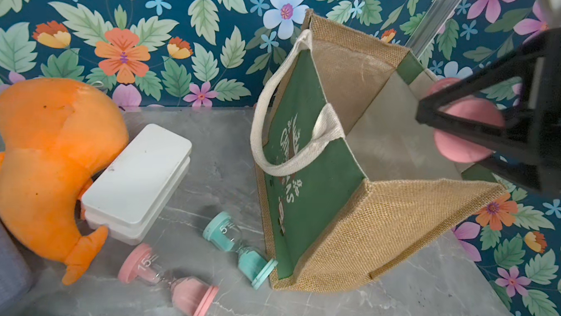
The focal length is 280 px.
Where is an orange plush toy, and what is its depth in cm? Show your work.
Location: (61, 126)
Edge pixels: (28, 247), (76, 80)
Size in the image = sqrt((76 - 28)**2 + (247 - 80)**2) = 174 px
Actual size ~ 17.9 cm
Distance = focal length * actual size / size in the image = 280 * 17.9 / 174 = 28.8 cm
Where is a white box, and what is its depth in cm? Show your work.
Location: (125, 199)
Edge pixels: (107, 225), (169, 131)
Size in the image = sqrt((169 - 107)**2 + (225 - 131)**2) = 113 px
Actual size ~ 13.7 cm
Distance = focal length * actual size / size in the image = 280 * 13.7 / 113 = 33.9 cm
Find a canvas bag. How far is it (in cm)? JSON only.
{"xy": [358, 197], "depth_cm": 23.3}
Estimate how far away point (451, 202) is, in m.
0.30
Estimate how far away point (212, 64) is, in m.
0.48
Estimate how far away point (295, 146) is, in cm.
33.1
